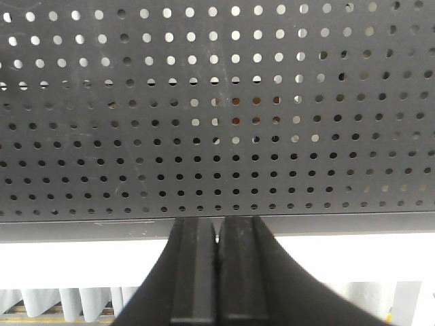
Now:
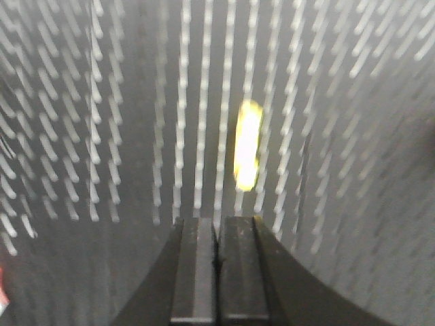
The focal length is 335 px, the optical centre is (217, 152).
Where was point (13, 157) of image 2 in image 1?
out of view
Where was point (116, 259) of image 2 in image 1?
[110, 10]
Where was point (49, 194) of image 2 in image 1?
out of view
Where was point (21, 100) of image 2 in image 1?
out of view
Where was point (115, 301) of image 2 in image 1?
[117, 64]
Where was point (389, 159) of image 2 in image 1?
out of view
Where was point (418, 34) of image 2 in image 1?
out of view
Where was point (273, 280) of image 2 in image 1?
on the gripper
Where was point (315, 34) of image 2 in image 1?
out of view
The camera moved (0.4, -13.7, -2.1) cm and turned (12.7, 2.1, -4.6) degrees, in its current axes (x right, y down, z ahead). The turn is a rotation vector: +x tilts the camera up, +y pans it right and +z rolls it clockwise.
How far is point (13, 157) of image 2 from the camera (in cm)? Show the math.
Same point in image 1: out of view, so can't triangulate
Estimated depth: about 25.6 cm
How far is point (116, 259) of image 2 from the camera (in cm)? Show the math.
Same point in image 1: (110, 10)
Lens distortion: small
Corrected for the turn = (110, 10) rotated by (-12.7, -2.1, 4.6) degrees = (112, 82)
Disparity in y = 82 - 259 = -177 px
Pixels from centre = 82 - 152 = -70 px
Depth = (focal length * move down - pixels from centre * move ahead) / disparity = (335 * (-13.7) - (-70) * (-2.1)) / (-177) = (-4589.5 - 147) / (-177) = -4736.5 / (-177) = 26.8 cm
